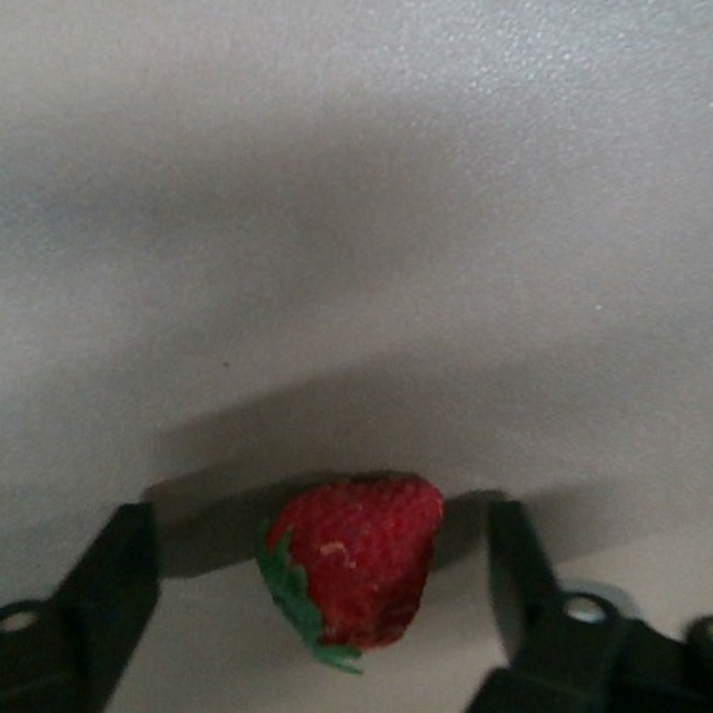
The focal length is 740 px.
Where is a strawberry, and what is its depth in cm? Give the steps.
Location: (347, 551)
Edges: (288, 618), (437, 490)
Apparent span = √((437 − 288)² + (618 − 490)²) = 196 px
True span ≈ 3.6 cm
Depth = focal length × true span / apparent span = 740 × 3.6 / 196 = 13.6 cm
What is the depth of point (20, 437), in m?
0.148
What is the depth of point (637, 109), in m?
0.140
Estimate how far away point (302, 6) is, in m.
0.136
